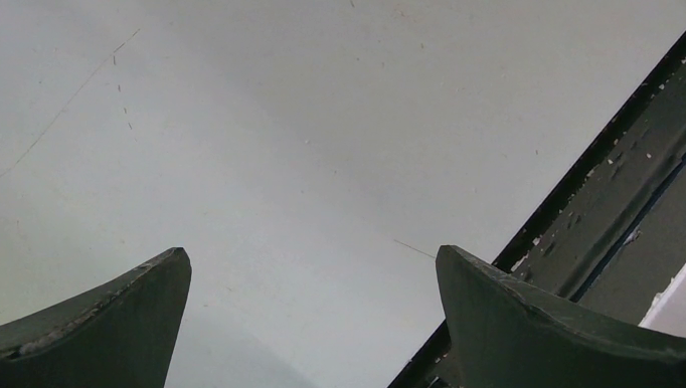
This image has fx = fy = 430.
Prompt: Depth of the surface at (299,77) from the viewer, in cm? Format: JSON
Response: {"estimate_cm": 31.8}

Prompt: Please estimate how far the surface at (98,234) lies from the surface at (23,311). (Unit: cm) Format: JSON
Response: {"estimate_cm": 6.8}

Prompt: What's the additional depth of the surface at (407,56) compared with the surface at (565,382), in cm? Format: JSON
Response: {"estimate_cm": 26.4}

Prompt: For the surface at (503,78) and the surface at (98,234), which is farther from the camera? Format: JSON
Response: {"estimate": "surface at (503,78)"}

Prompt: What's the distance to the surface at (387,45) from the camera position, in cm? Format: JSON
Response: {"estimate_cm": 33.5}

